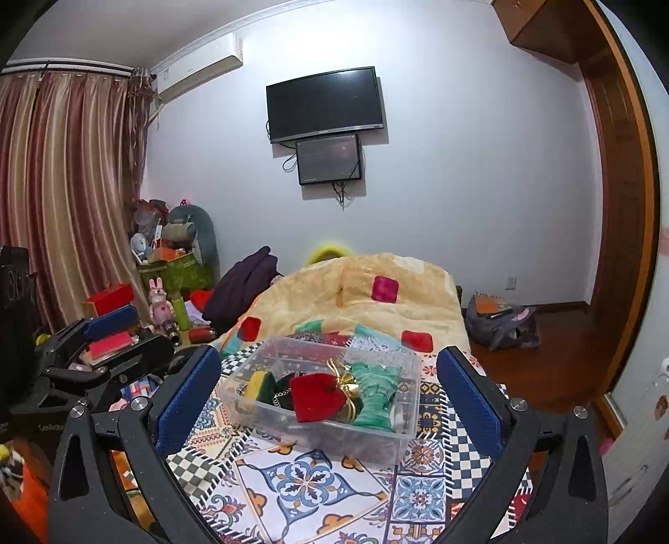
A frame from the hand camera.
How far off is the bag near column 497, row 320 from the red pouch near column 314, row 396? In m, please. Approx. 1.340 m.
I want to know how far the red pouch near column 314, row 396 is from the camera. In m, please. Approx. 0.294 m.
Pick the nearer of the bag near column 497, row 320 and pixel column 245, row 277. Pixel column 245, row 277.
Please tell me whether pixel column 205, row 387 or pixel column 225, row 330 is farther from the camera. Pixel column 225, row 330.
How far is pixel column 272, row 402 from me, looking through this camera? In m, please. Approx. 0.345 m.
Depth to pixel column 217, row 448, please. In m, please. Approx. 0.281 m.
